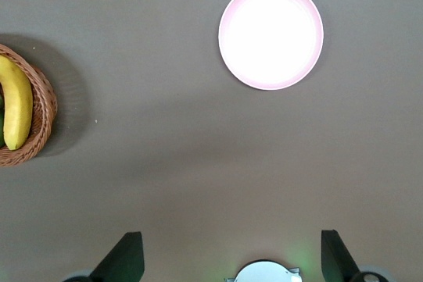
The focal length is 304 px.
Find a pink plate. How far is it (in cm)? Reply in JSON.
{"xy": [270, 35], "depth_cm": 57.7}
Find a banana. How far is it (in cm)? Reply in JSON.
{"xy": [15, 101], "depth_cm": 55.8}
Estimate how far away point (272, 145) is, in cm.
64.9
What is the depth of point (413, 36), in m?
0.589
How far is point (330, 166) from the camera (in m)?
0.665
